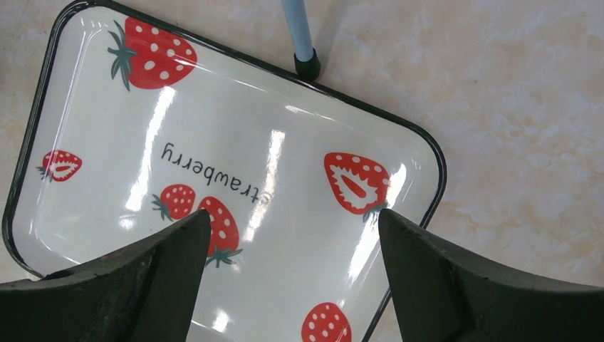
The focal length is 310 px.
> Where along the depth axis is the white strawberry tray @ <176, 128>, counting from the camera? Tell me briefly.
Estimated at 0.274 meters.
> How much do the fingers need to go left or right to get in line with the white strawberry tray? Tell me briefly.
Looks like 0.107 meters to the left.
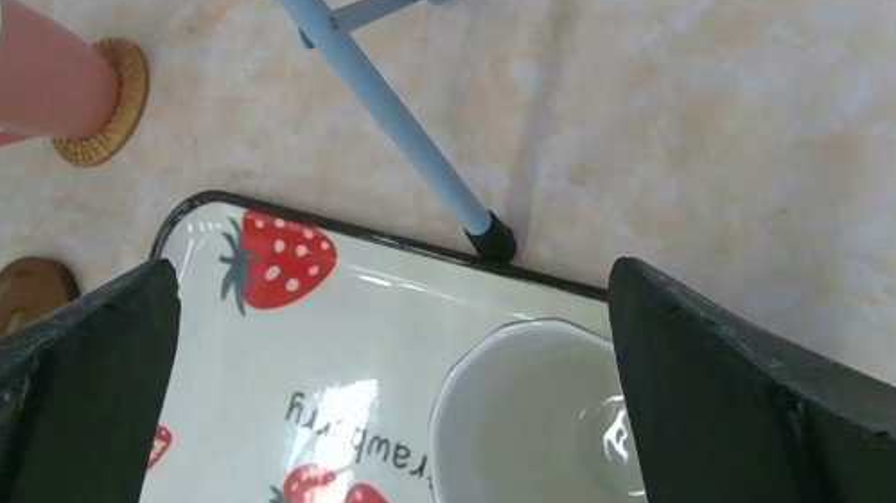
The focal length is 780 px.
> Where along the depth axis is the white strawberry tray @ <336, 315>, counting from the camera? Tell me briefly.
Estimated at 0.421 meters.
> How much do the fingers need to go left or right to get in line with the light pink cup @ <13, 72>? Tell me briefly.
Looks like 0.241 meters to the left.
